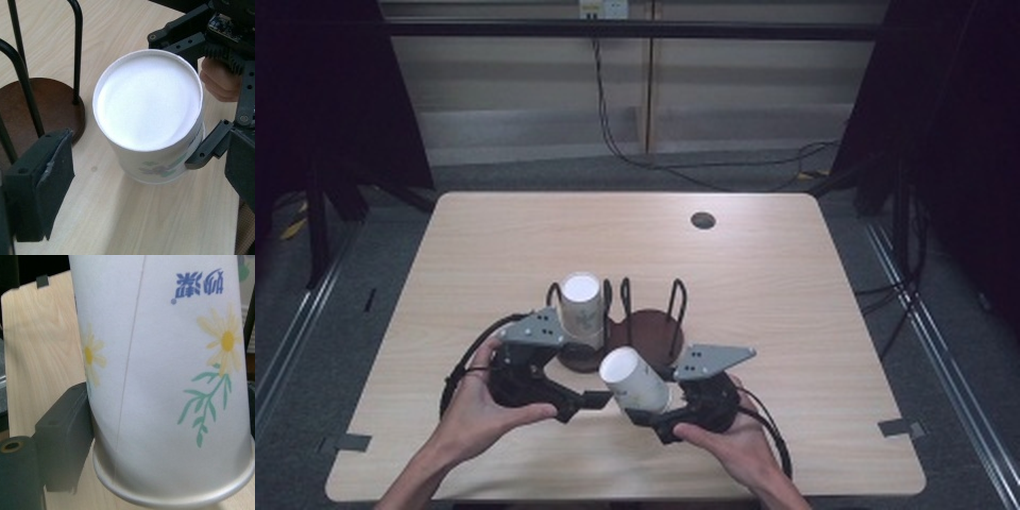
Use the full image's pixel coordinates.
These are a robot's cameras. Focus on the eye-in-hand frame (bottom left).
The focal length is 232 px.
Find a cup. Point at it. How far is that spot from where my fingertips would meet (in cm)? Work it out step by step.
Where the fingertips would meet: at (167, 395), depth ≈ 11.2 cm
Cup: at (164, 371), depth ≈ 5.5 cm
Ahead = object depth - fingertip depth = 5.5 - 11.2 = -5.7 cm
Right of the fingertips ≈ -0.5 cm
Down from the fingertips ≈ -0.9 cm
Straight-line distance = √(ahead² + right² + down²) = √((-5.7)² + (-0.5)² + (-0.9)²) = 5.8 cm
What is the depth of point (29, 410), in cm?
21.2
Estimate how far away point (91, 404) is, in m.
0.070
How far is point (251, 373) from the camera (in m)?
0.195
